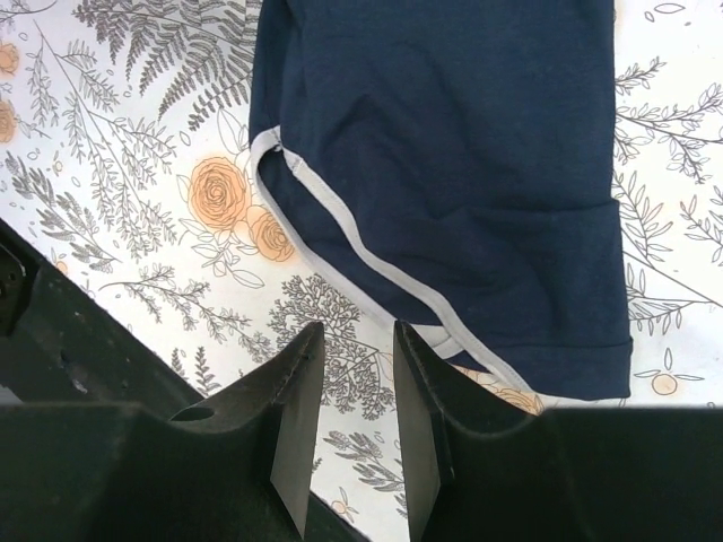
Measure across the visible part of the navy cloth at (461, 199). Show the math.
True span ≈ 14.7 cm
Opposite edges: (275, 199), (612, 199)
Apparent span = 612 − 275 = 337 px
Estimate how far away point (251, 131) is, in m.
0.213
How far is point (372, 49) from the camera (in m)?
0.186
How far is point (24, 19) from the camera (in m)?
0.265
